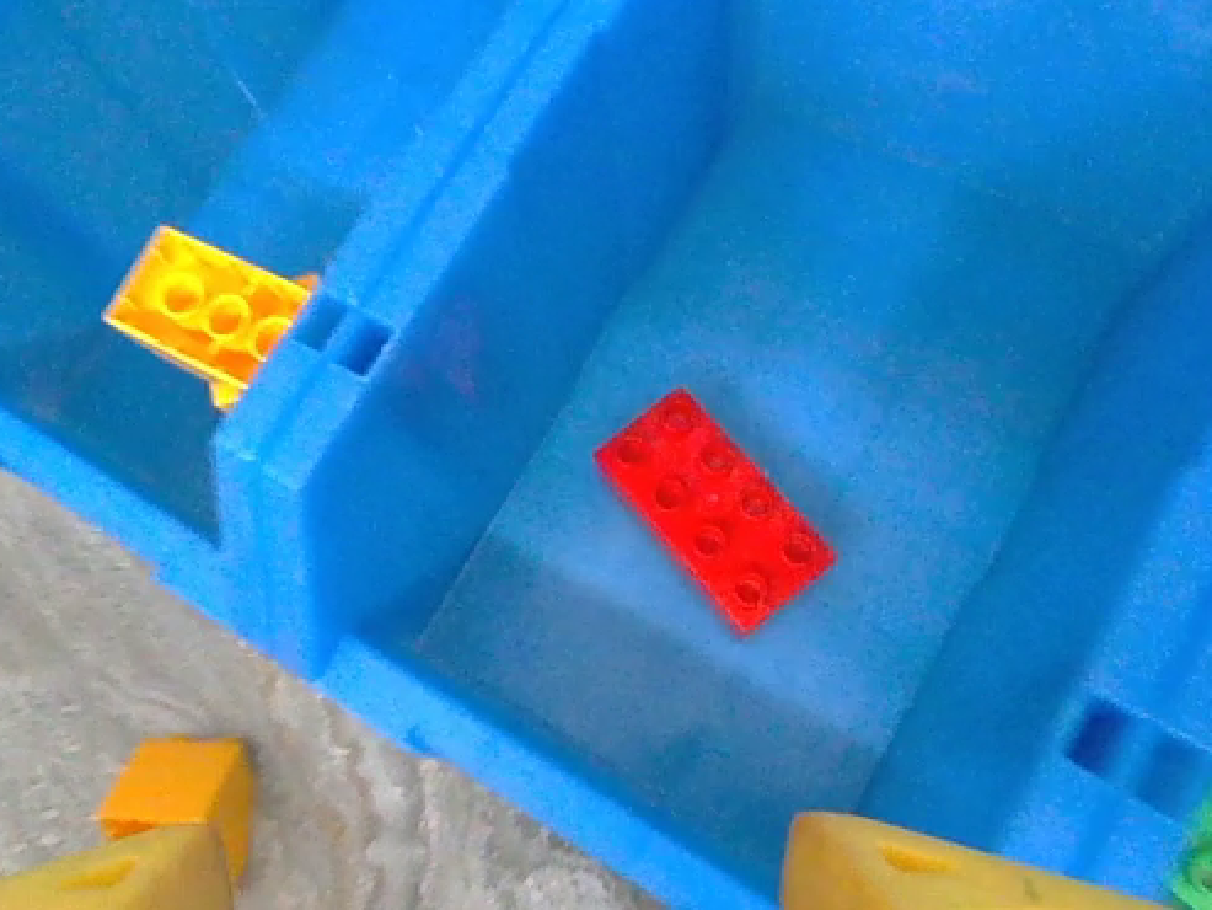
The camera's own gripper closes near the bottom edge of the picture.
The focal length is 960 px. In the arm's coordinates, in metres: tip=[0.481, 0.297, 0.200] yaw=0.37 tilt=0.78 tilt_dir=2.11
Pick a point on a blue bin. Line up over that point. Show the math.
Blue bin: pixel (901, 183)
Where the gripper would land: (602, 842)
Offset right in the picture ~ 0.099 m
Offset up in the picture ~ 0.188 m
Picture right, in the arm's axes = (cos(yaw), sin(yaw)) = (cos(0.37), sin(0.37)) = (0.932, 0.362)
Picture up, in the arm's axes = (-sin(yaw), cos(yaw)) = (-0.362, 0.932)
Move = offset right * picture right + offset up * picture up = 0.099 * (0.932, 0.362) + 0.188 * (-0.362, 0.932) = (0.024, 0.211) m
Target = tip + move = (0.481, 0.297) + (0.024, 0.211) = (0.505, 0.508) m
Distance to move = sqrt(0.024**2 + 0.211**2) = 0.212 m
Already lined up (within 0.02 m)? 0.212 >= 0.02, so no
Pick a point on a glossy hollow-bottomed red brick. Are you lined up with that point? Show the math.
Glossy hollow-bottomed red brick: pixel (726, 525)
Where the gripper would land: (602, 842)
Offset right in the picture ~ 0.035 m
Offset up in the picture ~ 0.079 m
Picture right, in the arm's axes = (cos(yaw), sin(yaw)) = (cos(0.37), sin(0.37)) = (0.932, 0.362)
Picture up, in the arm's axes = (-sin(yaw), cos(yaw)) = (-0.362, 0.932)
Move = offset right * picture right + offset up * picture up = 0.035 * (0.932, 0.362) + 0.079 * (-0.362, 0.932) = (0.004, 0.086) m
Target = tip + move = (0.481, 0.297) + (0.004, 0.086) = (0.485, 0.383) m
Distance to move = sqrt(0.004**2 + 0.086**2) = 0.086 m
Lined up (within 0.02 m)? 0.086 >= 0.02, so no
